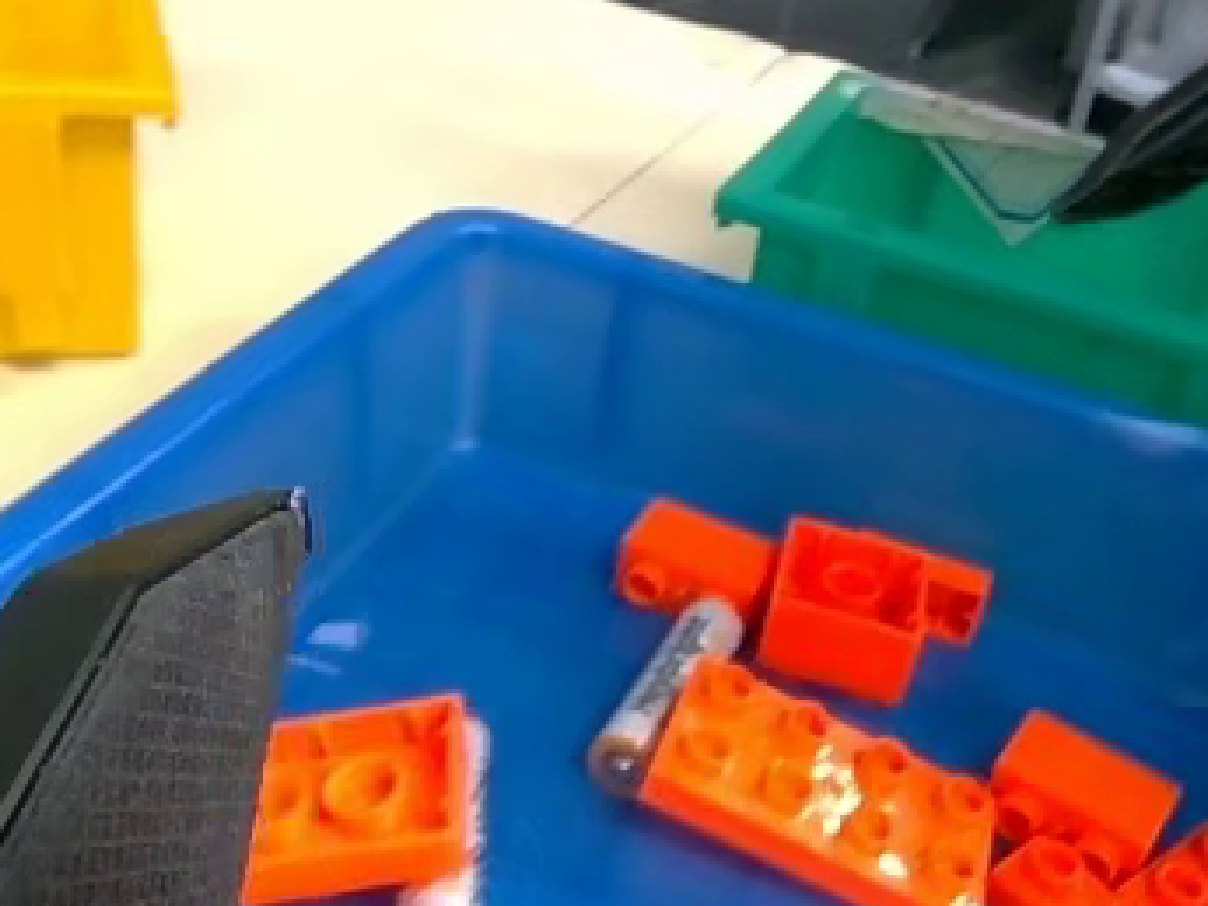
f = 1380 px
- distance camera to the big shallow blue plastic bin: 300 millimetres
- longest side of the orange plastic blocks: 59 millimetres
- camera depth of the orange plastic blocks: 237 millimetres
